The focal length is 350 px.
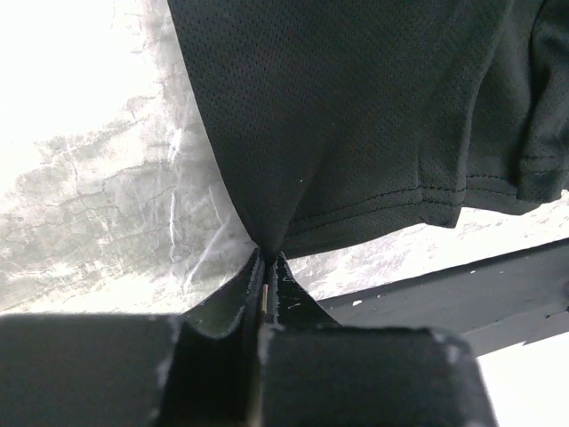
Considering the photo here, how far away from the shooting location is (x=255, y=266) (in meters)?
0.119

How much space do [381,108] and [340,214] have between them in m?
0.045

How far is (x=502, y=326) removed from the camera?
27.0 centimetres

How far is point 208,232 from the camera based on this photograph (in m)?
0.137

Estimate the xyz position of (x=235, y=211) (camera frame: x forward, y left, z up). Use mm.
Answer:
(134, 18, 2)

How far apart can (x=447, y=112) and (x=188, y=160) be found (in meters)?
0.094

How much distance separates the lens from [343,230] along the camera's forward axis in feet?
0.489

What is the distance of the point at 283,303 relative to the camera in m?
0.087

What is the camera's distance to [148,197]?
0.394 ft

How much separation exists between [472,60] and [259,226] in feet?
0.307

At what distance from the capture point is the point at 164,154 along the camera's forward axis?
0.370 feet

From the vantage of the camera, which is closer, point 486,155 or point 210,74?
point 210,74

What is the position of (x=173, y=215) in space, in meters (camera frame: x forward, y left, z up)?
(0.127, 0.040, 0.000)

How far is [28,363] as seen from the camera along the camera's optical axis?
1.21 inches

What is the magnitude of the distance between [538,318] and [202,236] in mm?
293

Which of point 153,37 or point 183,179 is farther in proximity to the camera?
point 183,179

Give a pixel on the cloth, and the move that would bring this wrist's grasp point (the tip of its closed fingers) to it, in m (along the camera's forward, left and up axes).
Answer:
(356, 116), offset (-0.030, -0.031, 0.052)
